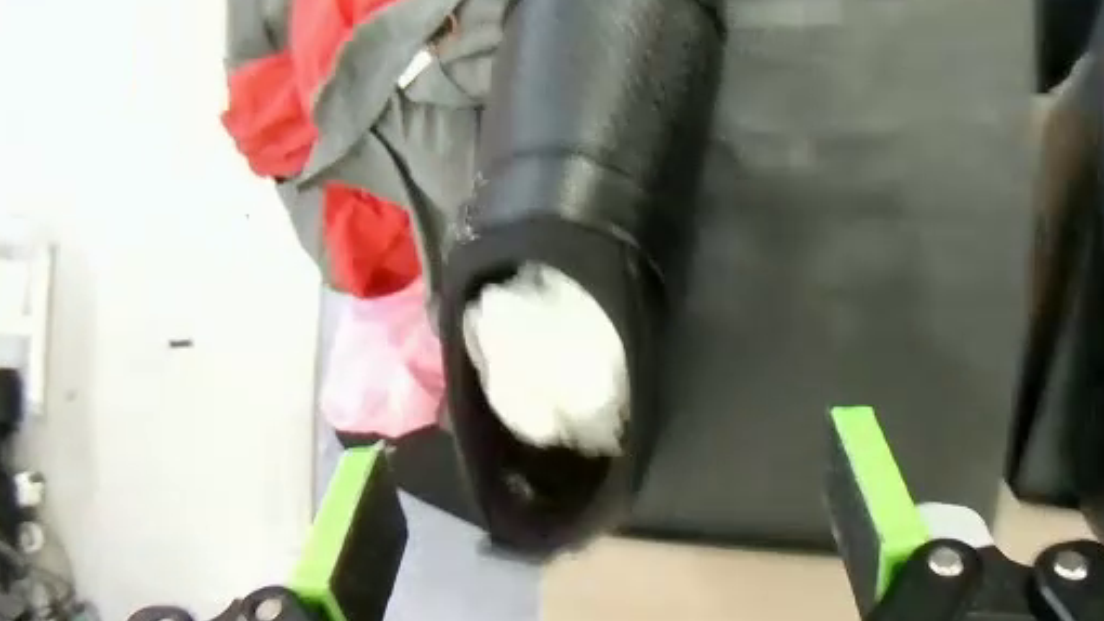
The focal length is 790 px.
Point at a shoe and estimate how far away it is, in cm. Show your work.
Location: (607, 63)
Endpoints: (476, 164), (694, 202)
Size in pixels = sqrt((694 - 476)^2 + (202 - 164)^2) = 221 px
Actual size: about 7.3 cm
Distance = focal length * actual size / size in pixels = 790 * 7.3 / 221 = 26.1 cm
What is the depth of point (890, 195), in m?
0.284
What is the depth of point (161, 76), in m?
1.842
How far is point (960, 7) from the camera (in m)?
0.264
